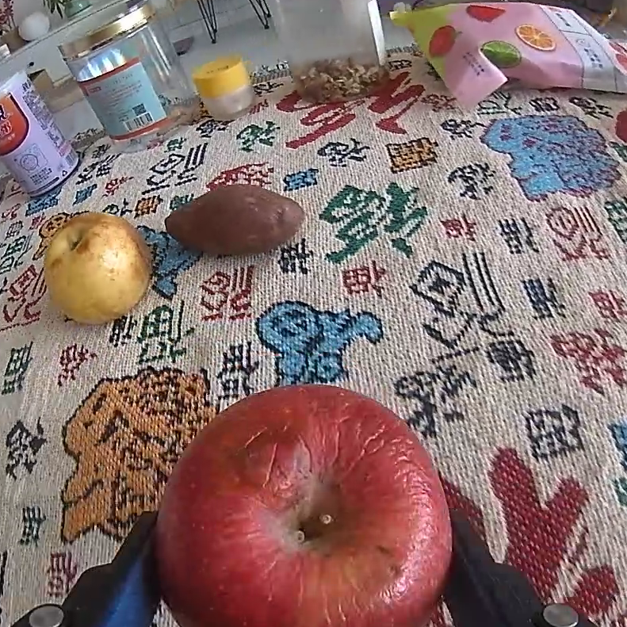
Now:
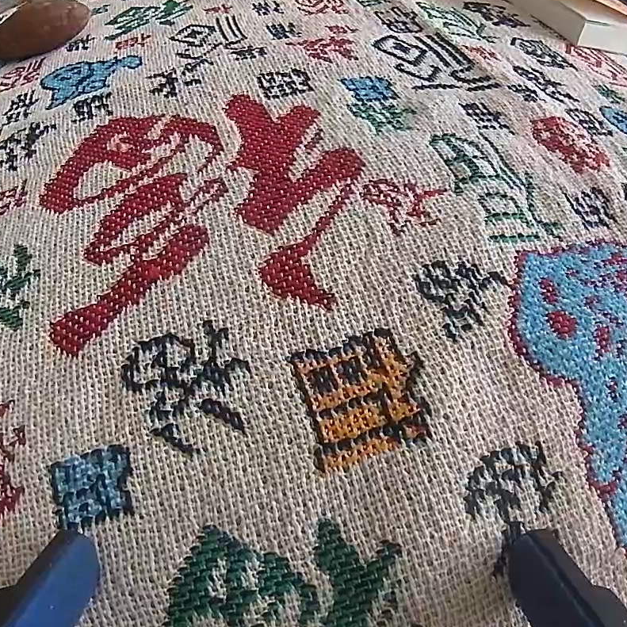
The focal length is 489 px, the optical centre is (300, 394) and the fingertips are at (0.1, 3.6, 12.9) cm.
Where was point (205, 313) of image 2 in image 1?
out of view
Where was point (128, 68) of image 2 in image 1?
[366, 340]
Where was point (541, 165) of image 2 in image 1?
out of view
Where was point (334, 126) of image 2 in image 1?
[600, 523]
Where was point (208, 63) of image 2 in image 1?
[469, 381]
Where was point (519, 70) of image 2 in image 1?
out of view
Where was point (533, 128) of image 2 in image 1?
out of view
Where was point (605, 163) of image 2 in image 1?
out of view
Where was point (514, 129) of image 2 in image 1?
out of view
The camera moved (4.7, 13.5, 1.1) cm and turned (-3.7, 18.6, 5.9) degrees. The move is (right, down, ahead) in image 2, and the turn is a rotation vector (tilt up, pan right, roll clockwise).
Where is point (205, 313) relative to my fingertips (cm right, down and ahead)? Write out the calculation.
Match in image 1: out of view, so can't triangulate
Depth by eye ≈ 13.6 cm
Right of the camera = (x - centre x) * depth / focal length = (205 - 300) * 13.6 / 489 = -2.6 cm
Down from the camera = (y - centre y) * depth / focal length = (313 - 394) * 13.6 / 489 = -2.3 cm
Offset = (right, down, depth) - fingertips = (-2.6, -2.3, 13.6) - (0.1, 3.6, 12.9) = (-2.7, -5.9, 0.7) cm
Between the fingers? no
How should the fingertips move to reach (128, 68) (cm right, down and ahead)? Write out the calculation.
Match in image 1: (366, 340)
Lens distortion: too large to triangulate
Depth by eye ≈ 20.6 cm
Right of the camera ≈ -9.2 cm
Down from the camera ≈ -17.3 cm
Offset = (right, down, depth) - fingertips = (-9.2, -17.3, 20.6) - (0.1, 3.6, 12.9) = (-9.3, -20.9, 7.7) cm
Between the fingers? no
